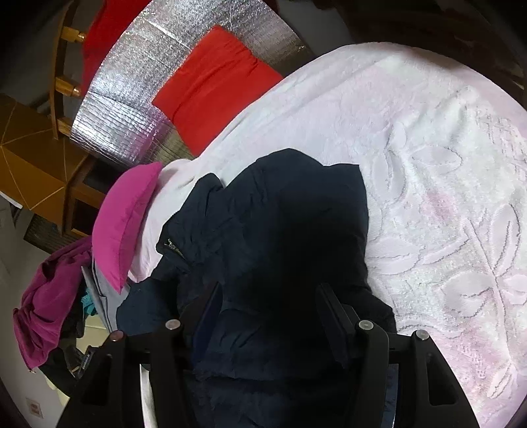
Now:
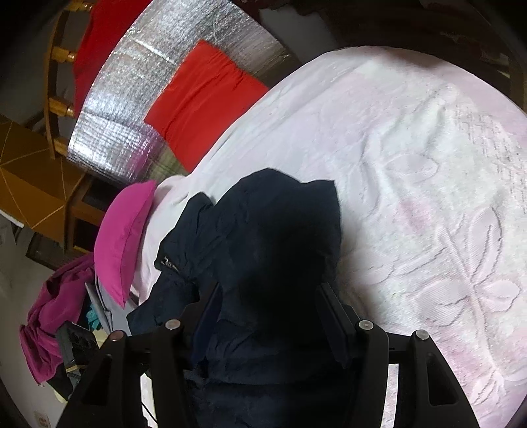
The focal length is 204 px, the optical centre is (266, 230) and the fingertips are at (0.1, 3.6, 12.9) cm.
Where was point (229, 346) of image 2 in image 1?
[240, 337]
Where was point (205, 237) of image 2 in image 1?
[215, 219]
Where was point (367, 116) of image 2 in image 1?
[390, 107]
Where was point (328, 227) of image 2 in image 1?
[355, 211]
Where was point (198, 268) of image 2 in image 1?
[205, 252]
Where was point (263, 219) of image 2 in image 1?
[283, 200]
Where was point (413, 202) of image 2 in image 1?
[439, 193]
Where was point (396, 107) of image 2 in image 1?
[419, 101]
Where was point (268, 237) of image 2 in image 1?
[287, 219]
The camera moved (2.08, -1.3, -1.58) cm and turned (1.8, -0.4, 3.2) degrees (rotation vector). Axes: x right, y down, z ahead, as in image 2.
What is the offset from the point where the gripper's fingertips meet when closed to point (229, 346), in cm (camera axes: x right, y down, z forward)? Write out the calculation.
Same point in image 1: (240, 337)
Lens distortion: too large to triangulate
Estimated depth ≈ 17.7 cm
Right of the camera ≈ -3.8 cm
Down from the camera ≈ 11.5 cm
Offset = (right, down, depth) - fingertips = (-3.8, 11.5, 17.7) - (0.1, 3.6, 12.9) = (-3.9, 7.9, 4.8) cm
Would closing now pinch that exact spot? no
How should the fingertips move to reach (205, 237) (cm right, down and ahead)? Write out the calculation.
Same point in image 1: (215, 219)
Lens distortion: too large to triangulate
Estimated depth ≈ 29.4 cm
Right of the camera ≈ -9.2 cm
Down from the camera ≈ 1.0 cm
Offset = (right, down, depth) - fingertips = (-9.2, 1.0, 29.4) - (0.1, 3.6, 12.9) = (-9.3, -2.6, 16.5) cm
Would closing now pinch that exact spot? no
